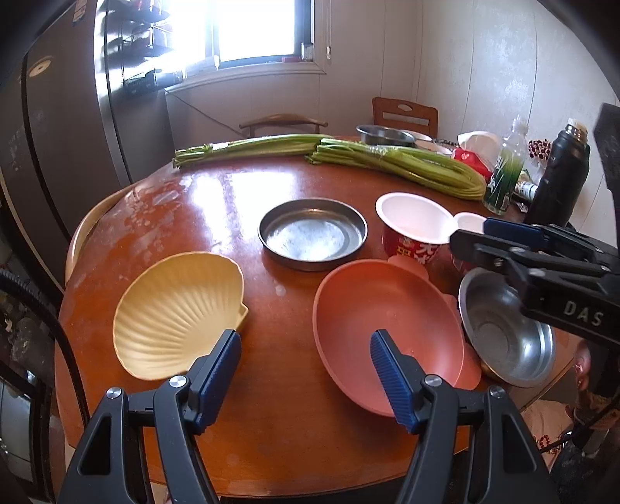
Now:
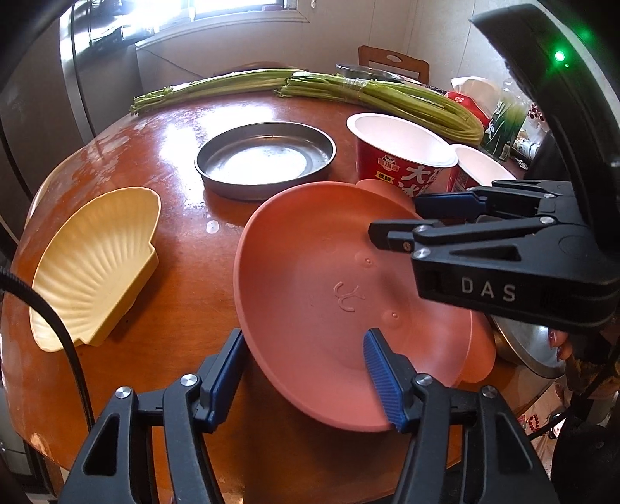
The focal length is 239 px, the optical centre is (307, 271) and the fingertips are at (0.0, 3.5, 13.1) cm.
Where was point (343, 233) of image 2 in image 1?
[380, 297]
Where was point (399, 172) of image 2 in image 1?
[414, 247]
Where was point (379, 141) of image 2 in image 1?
[400, 226]
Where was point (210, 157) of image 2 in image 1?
[267, 228]
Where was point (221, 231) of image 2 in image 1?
[288, 294]
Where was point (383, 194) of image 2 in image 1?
[406, 268]
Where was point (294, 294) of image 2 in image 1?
[348, 340]
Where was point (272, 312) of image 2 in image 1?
[337, 352]
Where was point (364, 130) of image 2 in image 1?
[388, 215]
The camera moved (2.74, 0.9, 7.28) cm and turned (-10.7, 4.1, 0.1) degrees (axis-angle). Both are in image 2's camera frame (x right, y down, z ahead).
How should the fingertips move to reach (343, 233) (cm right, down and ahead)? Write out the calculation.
In image 1: (380, 297)
Lens distortion: too large to triangulate
Estimated depth ≈ 15.9 cm
Right of the camera = (x - centre x) · depth / focal length = (343 - 307) · 15.9 / 239 = 2.4 cm
Down from the camera = (y - centre y) · depth / focal length = (233 - 271) · 15.9 / 239 = -2.5 cm
Offset = (right, down, depth) - fingertips = (2.4, -2.5, 15.9) - (0.0, 3.5, 13.1) = (2.4, -6.0, 2.8) cm
Between the fingers? no
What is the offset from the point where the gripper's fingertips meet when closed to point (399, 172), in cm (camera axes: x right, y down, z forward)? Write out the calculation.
In image 1: (414, 247)
Lens distortion: too large to triangulate
Estimated depth ≈ 17.0 cm
Right of the camera ≈ 7.4 cm
Down from the camera ≈ -7.9 cm
Offset = (right, down, depth) - fingertips = (7.4, -7.9, 17.0) - (0.0, 3.5, 13.1) = (7.4, -11.4, 3.9) cm
Between the fingers? no
